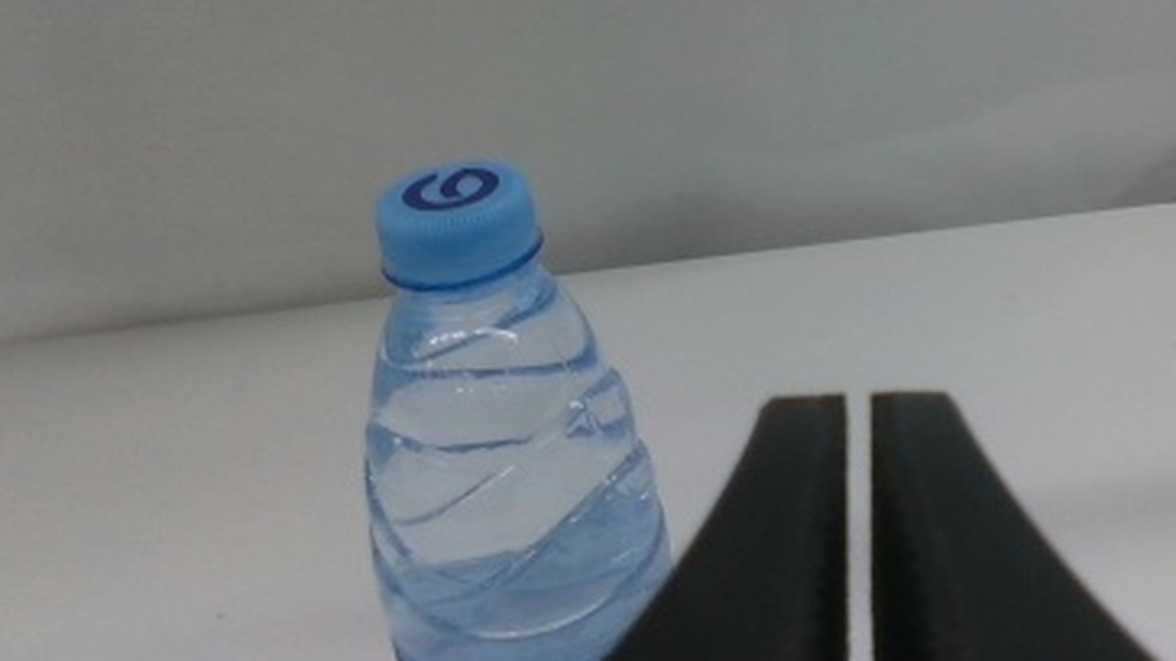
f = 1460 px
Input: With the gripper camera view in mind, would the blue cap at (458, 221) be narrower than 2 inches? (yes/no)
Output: yes
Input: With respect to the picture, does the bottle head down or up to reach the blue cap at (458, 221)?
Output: up
